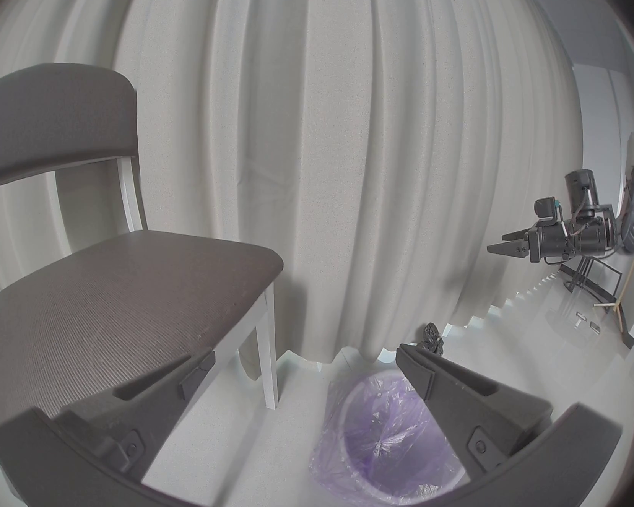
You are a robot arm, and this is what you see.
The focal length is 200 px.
Query: What's the depth to the spot at pixel (412, 208)? Use a full sentence.
Result: The spot at pixel (412, 208) sits 41.0 centimetres from the camera.
Query: Determine whether the spot at pixel (227, 327) or the spot at pixel (403, 351) is closer to the camera. Use a full sentence.
Result: The spot at pixel (227, 327) and the spot at pixel (403, 351) differ in depth, and the closer of them is the spot at pixel (403, 351).
Query: what depth is the spot at pixel (301, 433) at
Use a full sentence.
Result: From the viewpoint of this photo, the spot at pixel (301, 433) is 38.0 centimetres away.
